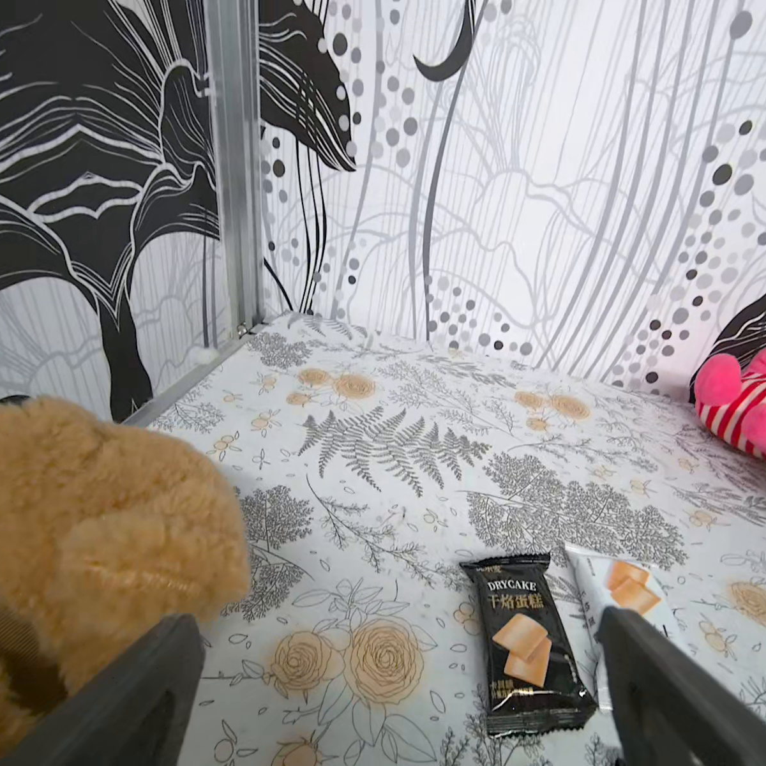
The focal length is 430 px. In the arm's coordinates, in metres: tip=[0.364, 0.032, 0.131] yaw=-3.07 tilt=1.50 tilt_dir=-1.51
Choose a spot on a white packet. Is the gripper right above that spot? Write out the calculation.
White packet: at (598, 570)
Where the gripper would land: below the picture
Offset right in the picture ≈ 0.142 m
Offset up in the picture ≈ 0.111 m
Picture right, in the arm's axes = (cos(yaw), sin(yaw)) = (cos(-3.07), sin(-3.07)) = (-0.997, -0.072)
Picture up, in the arm's axes = (-sin(yaw), cos(yaw)) = (0.072, -0.997)
Move = offset right × picture right + offset up × picture up = 0.142 × (-0.997, -0.072) + 0.111 × (0.072, -0.997) = (-0.134, -0.121) m
Goal = tip + move = (0.364, 0.032) + (-0.134, -0.121) = (0.230, -0.089) m
Distance to move = √((-0.134)² + (-0.121)²) = 0.181 m
Lined up (within 0.02 m)? 0.181 ≥ 0.02, so no
